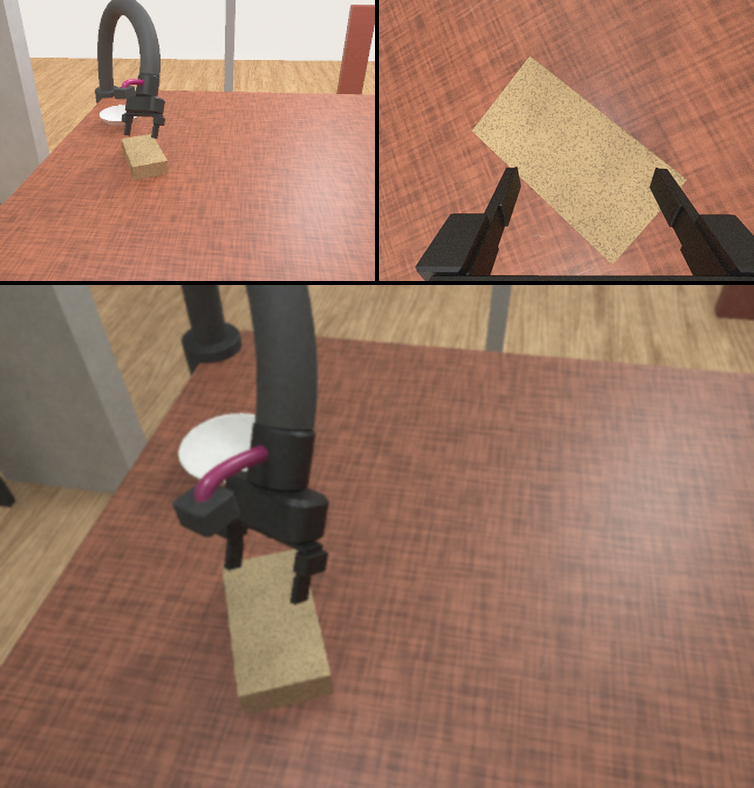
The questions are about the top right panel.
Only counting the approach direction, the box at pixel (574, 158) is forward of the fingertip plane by 1.0 in.
